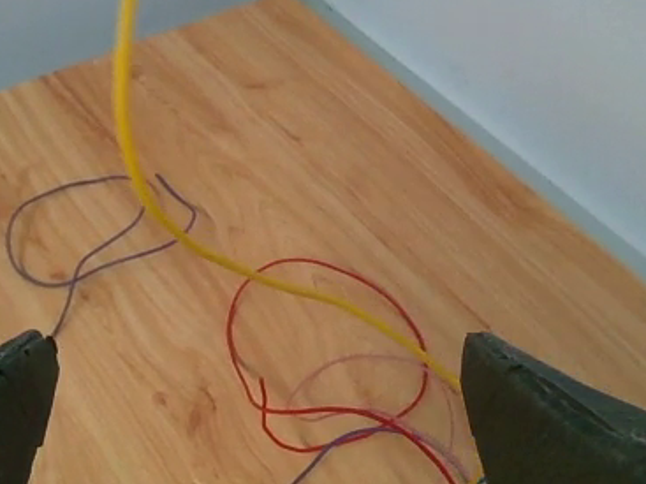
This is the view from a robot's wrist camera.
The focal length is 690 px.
the surface at x=50, y=259 depth (from camera) (inches) ... 14.6
the surface at x=113, y=219 distance from lens (inches) ... 15.5
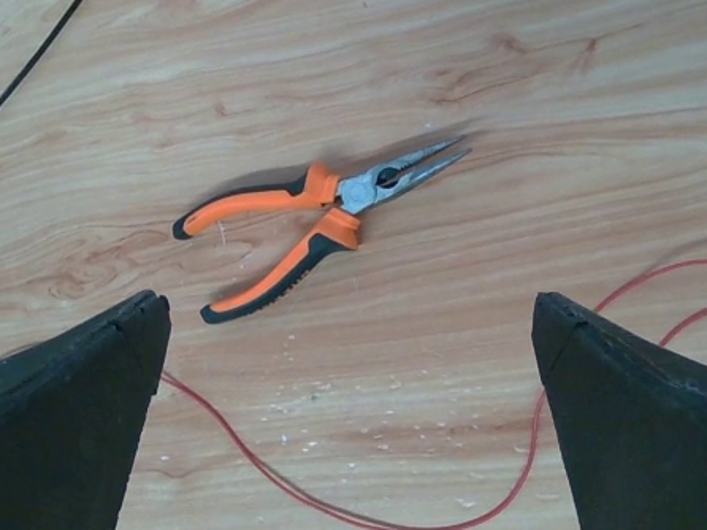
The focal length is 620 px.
the surface at x=53, y=288 depth (from camera) (inches) ... 14.3
the surface at x=151, y=69 distance from lens (inches) ... 14.1
